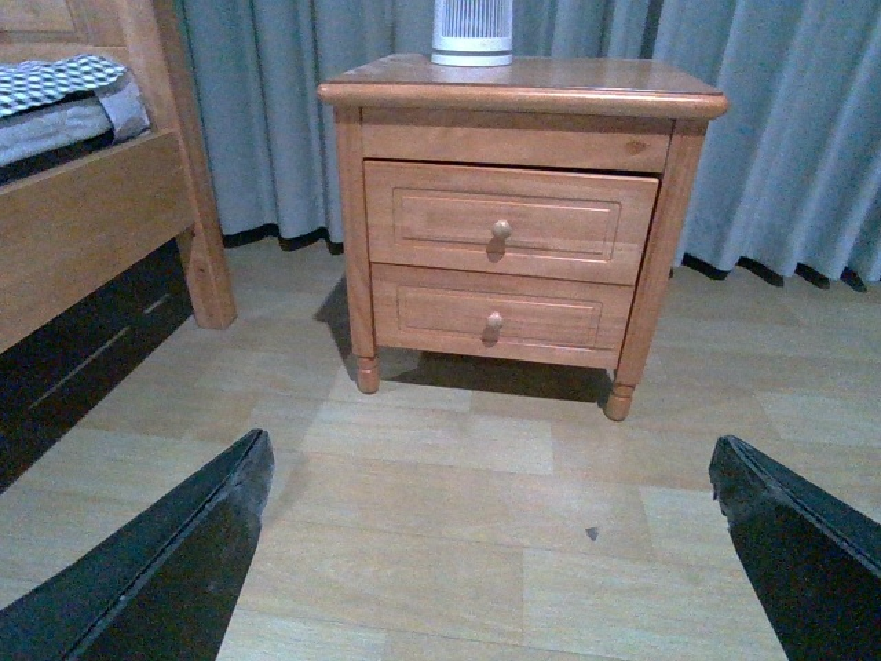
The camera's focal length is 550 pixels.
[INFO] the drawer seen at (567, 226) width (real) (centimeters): 14
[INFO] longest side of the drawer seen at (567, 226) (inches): 14
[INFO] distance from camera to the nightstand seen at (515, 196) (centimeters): 69
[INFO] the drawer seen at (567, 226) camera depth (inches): 27
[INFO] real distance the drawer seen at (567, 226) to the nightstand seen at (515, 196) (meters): 0.08
